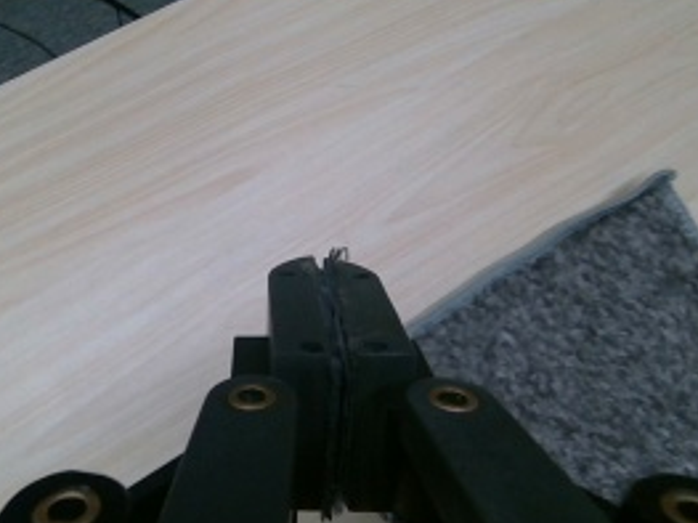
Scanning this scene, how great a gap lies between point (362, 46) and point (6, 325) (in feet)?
0.717

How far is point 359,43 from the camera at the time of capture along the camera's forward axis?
0.997 ft

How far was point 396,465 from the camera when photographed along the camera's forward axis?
0.080m

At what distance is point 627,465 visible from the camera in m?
0.229

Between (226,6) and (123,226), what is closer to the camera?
(123,226)

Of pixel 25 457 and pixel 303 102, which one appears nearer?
pixel 25 457

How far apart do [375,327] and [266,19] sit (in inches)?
10.39

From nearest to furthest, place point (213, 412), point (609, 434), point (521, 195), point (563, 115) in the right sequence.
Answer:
point (213, 412)
point (609, 434)
point (521, 195)
point (563, 115)

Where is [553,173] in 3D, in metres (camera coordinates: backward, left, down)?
(-0.280, -0.092, -0.040)

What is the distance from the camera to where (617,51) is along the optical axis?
312 mm

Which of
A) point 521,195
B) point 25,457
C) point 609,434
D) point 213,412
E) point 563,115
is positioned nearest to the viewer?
point 213,412

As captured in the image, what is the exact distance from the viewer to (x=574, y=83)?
30.2 centimetres

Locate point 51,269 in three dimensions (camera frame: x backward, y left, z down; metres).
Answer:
(-0.241, 0.132, 0.003)

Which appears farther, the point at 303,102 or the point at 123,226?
the point at 303,102

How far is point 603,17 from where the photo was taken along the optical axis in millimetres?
321

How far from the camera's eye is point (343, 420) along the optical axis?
82 millimetres

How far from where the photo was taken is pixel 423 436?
69mm

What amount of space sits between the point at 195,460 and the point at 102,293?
0.201 metres

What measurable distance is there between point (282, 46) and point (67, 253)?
0.498ft

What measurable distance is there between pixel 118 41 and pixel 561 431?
0.281 meters

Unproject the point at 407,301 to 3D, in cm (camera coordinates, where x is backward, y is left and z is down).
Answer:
(-24.9, -2.4, 1.7)

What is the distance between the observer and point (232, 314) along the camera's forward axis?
23.9 centimetres

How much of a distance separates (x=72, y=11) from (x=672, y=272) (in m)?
1.228
